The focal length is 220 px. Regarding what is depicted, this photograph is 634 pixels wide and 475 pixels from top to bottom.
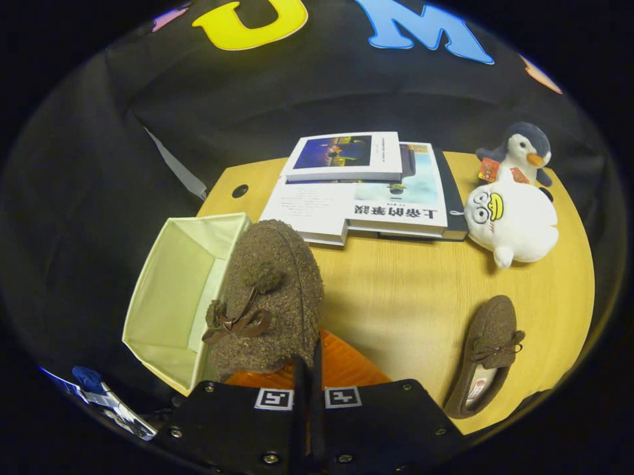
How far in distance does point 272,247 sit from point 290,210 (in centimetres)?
27.1

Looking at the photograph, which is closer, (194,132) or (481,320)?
(481,320)

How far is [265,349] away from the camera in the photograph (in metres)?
0.095

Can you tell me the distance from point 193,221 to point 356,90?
1.743 ft

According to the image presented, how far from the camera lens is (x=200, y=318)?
388 millimetres

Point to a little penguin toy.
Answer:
[521,152]

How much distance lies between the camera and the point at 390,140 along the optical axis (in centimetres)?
40.6

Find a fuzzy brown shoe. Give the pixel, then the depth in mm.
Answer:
(267, 300), 118 mm

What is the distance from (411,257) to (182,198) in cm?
99.9

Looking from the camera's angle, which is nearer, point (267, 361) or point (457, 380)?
point (267, 361)

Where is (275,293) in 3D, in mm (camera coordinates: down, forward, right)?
(38, 120, -24)

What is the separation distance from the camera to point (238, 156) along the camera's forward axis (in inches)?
28.89

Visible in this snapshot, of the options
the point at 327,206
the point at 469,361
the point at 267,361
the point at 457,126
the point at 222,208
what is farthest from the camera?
the point at 222,208

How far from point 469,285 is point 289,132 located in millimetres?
662

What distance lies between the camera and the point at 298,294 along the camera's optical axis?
0.120 m

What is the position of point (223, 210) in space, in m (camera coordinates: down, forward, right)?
(-0.097, 0.605, -0.280)

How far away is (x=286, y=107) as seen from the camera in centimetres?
52.8

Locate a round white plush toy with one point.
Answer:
[511,221]

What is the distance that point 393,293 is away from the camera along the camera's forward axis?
335 mm

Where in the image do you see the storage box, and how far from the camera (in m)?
(177,290), 0.346 m

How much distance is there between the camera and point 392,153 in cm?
38.0
